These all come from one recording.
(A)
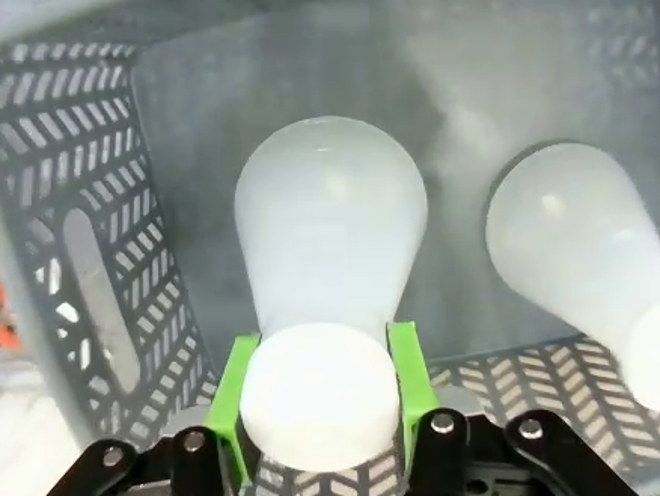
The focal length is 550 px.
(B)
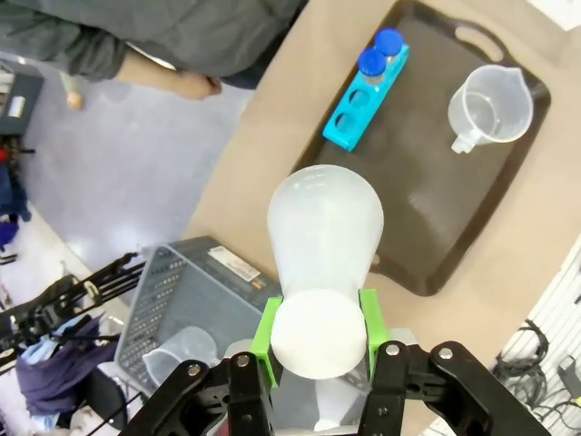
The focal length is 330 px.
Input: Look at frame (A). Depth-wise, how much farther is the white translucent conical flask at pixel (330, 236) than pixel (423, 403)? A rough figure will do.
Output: ~6 cm
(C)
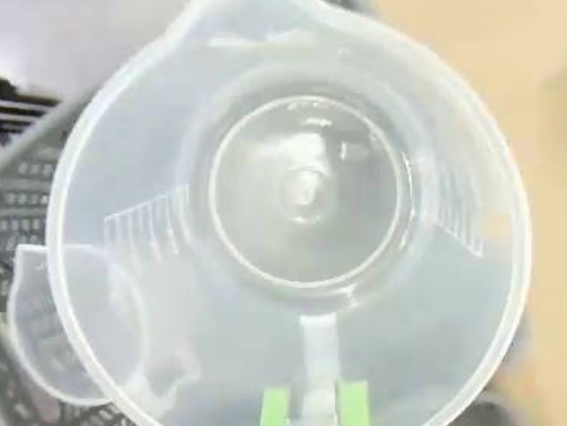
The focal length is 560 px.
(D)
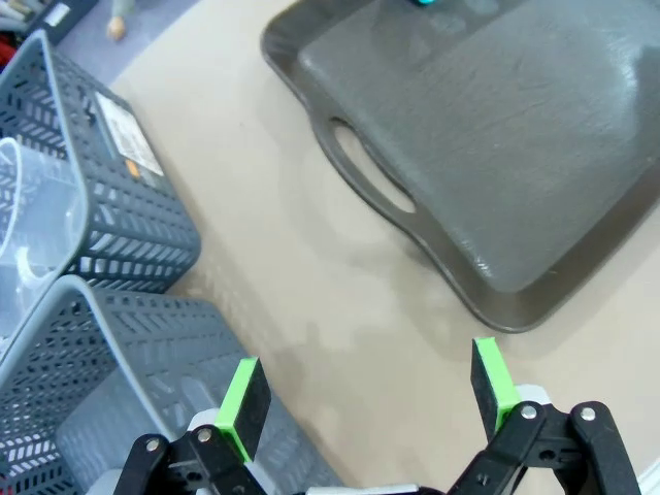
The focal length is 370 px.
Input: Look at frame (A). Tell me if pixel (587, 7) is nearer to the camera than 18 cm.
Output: nope
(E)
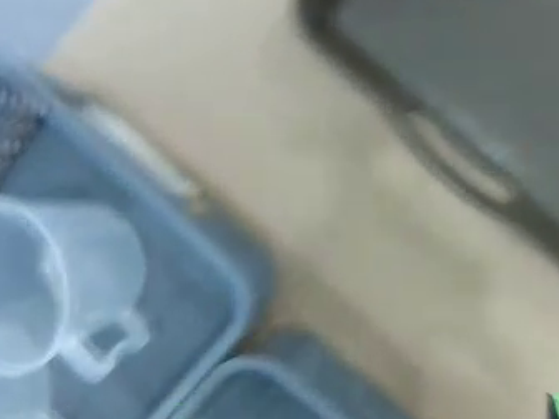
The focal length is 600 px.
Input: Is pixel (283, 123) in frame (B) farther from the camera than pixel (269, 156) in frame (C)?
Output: yep
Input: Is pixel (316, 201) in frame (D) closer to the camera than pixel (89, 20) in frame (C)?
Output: yep
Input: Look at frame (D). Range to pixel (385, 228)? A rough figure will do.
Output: ~25 cm
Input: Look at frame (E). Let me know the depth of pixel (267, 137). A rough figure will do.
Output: ~39 cm
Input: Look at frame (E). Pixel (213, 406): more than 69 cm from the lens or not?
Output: nope
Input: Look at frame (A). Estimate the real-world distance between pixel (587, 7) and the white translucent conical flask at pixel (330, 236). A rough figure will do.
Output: ~18 cm
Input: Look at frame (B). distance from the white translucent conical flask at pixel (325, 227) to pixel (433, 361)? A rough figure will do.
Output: ~10 cm
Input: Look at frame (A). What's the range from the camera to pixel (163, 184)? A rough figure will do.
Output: ~28 cm
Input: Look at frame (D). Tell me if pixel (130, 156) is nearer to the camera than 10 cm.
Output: nope
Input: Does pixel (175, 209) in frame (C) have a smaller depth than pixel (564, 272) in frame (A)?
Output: yep
